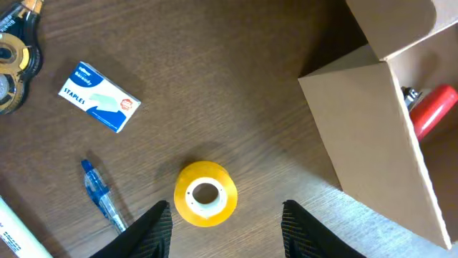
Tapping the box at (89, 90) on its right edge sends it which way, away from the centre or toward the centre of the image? away from the centre
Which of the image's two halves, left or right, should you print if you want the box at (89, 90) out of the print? right
